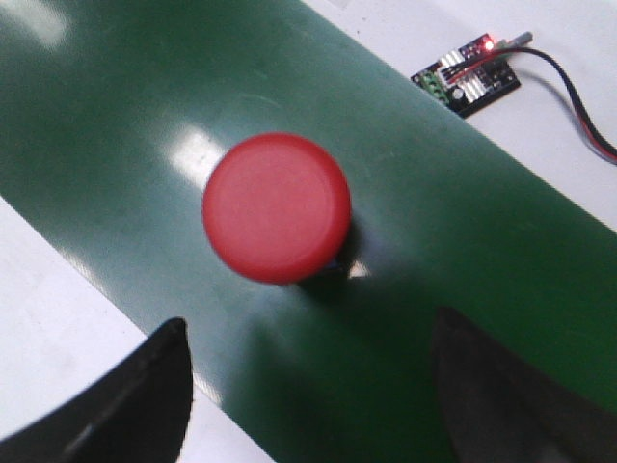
The real-world width of the red cap located at x=277, y=206 is close to 3.8 cm.
The direct distance between the small circuit board located at x=468, y=78 and the red cap located at x=277, y=206 works out to 17.9 cm.
Measured from the camera, the red cap located at x=277, y=206 is 11.7 cm away.
The small circuit board located at x=468, y=78 has a depth from the camera of 25.3 cm.
